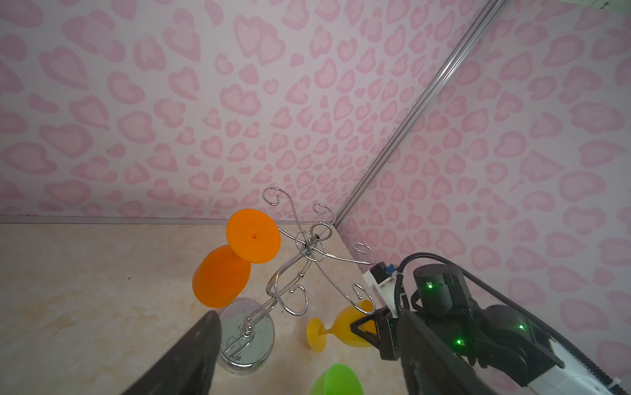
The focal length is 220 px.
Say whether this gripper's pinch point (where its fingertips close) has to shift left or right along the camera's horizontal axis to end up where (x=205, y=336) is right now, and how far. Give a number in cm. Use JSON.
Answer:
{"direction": "left", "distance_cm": 3.6}

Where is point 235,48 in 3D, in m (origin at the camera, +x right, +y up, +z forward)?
(-0.155, 0.300, 0.475)

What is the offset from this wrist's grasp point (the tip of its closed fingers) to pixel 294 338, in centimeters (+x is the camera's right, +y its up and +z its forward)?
(-3.2, -29.2, 48.1)

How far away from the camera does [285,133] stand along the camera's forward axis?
0.664 m

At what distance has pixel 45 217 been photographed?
496mm

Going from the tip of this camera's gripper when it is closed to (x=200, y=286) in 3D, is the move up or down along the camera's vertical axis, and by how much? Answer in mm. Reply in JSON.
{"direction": "down", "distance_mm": 82}

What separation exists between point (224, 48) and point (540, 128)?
81.6 cm

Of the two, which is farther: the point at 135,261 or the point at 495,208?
the point at 495,208

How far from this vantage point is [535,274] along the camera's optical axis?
0.577m

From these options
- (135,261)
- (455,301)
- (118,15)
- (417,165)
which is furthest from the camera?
(417,165)

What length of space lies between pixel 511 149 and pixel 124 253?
105.0cm

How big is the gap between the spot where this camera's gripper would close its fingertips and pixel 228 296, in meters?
0.314

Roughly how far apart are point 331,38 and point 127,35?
0.423m

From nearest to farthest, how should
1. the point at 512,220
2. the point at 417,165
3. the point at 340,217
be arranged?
the point at 512,220 → the point at 417,165 → the point at 340,217

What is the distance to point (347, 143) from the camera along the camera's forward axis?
2.624 ft

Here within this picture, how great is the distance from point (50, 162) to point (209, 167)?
306mm

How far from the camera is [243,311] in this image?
53.9 cm

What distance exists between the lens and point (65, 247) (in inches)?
18.68

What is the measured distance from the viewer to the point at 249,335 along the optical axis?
19.92 inches

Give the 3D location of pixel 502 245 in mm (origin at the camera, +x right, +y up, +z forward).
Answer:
(559, -126, 630)

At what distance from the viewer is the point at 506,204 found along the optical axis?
628 millimetres

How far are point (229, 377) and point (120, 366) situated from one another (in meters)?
0.194

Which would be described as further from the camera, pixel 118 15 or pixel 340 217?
pixel 340 217

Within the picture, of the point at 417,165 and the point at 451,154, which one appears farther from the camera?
the point at 417,165

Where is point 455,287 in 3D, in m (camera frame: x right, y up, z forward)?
(0.230, -0.129, 0.340)

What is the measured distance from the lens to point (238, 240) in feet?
0.923

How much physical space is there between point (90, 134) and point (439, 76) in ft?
3.238
